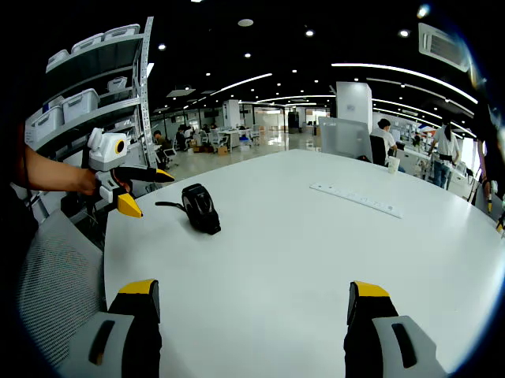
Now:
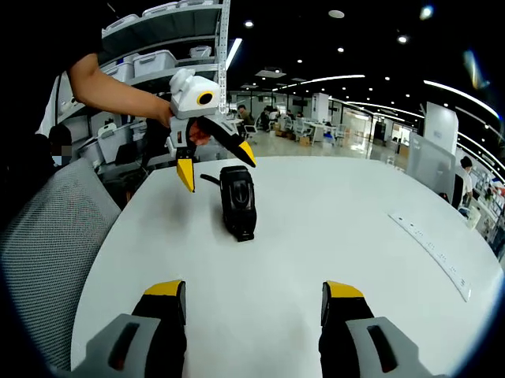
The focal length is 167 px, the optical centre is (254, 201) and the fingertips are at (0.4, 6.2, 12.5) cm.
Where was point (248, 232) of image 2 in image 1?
[217, 226]
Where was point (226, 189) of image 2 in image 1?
[192, 201]
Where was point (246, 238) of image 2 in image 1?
[217, 230]
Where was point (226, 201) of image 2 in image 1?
[195, 210]
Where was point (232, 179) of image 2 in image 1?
[195, 194]
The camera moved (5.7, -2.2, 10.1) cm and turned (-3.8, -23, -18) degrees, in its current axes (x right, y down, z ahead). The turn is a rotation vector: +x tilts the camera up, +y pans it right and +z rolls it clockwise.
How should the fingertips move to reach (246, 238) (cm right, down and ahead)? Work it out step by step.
Same point in image 1: (217, 230)
Lens distortion: too large to triangulate
Depth by eye ~ 23.1 cm
Right of the camera = (x - centre x) * depth / focal length = (246 - 254) * 23.1 / 167 = -1.1 cm
Down from the camera = (y - centre y) * depth / focal length = (238 - 201) * 23.1 / 167 = 5.1 cm
From the fingertips = (right, down, depth) - fingertips = (-1.1, 5.1, 23.1) - (0.4, 6.2, 12.5) = (-1.5, -1.1, 10.6) cm
Between the fingers? no
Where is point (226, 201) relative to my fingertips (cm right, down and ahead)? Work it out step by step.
Same point in image 1: (195, 210)
Lens distortion: too large to triangulate
Depth by eye ~ 23.5 cm
Right of the camera = (x - centre x) * depth / focal length = (226 - 254) * 23.5 / 167 = -3.9 cm
Down from the camera = (y - centre y) * depth / focal length = (201 - 201) * 23.5 / 167 = 0.0 cm
From the fingertips = (right, down, depth) - fingertips = (-3.9, 0.0, 23.5) - (0.4, 6.2, 12.5) = (-4.3, -6.2, 11.0) cm
Between the fingers? no
